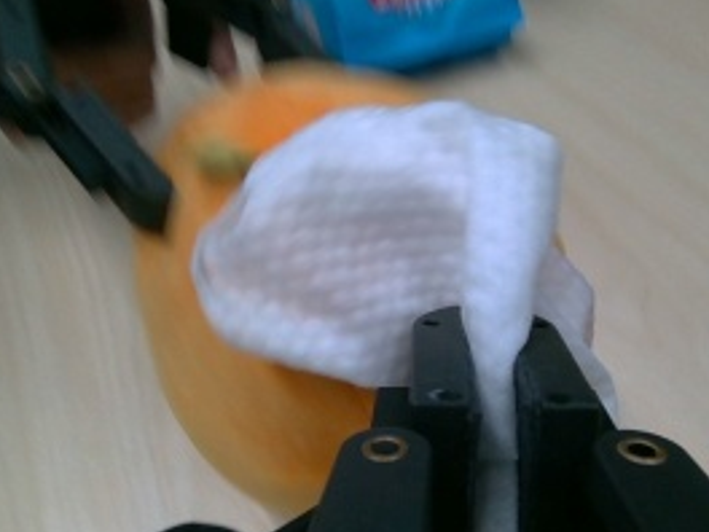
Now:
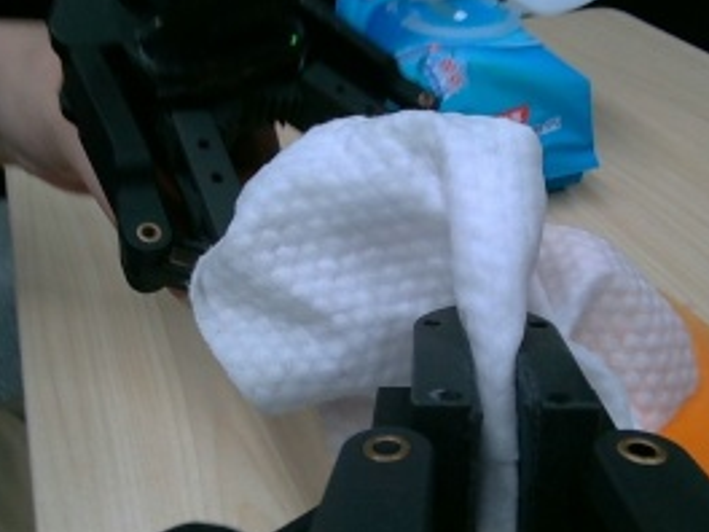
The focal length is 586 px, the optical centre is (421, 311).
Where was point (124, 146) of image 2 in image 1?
moved
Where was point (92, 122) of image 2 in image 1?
moved
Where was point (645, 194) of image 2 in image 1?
[582, 52]
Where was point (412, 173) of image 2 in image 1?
moved
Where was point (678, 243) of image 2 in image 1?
[613, 95]
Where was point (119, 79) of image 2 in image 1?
out of view
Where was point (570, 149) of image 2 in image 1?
[494, 5]
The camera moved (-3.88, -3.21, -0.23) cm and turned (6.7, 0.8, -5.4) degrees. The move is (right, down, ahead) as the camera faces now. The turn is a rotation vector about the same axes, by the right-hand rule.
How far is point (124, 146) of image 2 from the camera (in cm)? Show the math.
In image 1: it moved, so can't triangulate
Depth by eye ≈ 13.4 cm
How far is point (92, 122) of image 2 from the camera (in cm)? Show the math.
In image 1: it moved, so can't triangulate
Depth by eye ≈ 13.8 cm
